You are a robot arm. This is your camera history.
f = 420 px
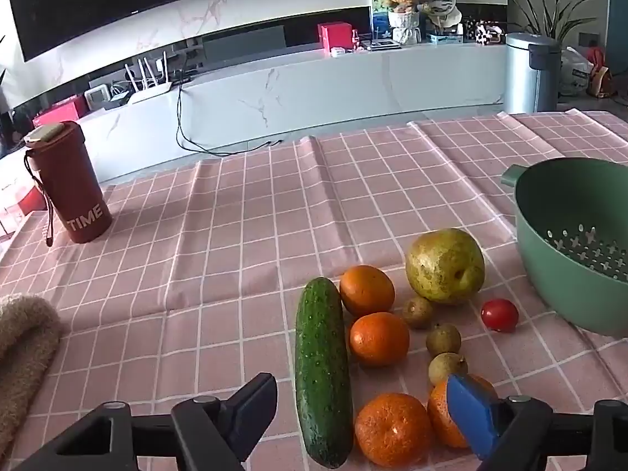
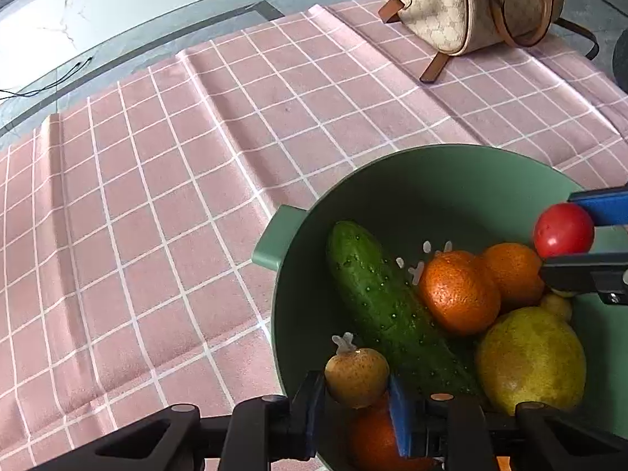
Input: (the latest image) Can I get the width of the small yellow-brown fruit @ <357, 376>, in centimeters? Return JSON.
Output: {"estimate_cm": 2.3}
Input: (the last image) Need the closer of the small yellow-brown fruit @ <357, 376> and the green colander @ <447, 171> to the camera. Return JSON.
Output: {"estimate": "small yellow-brown fruit"}
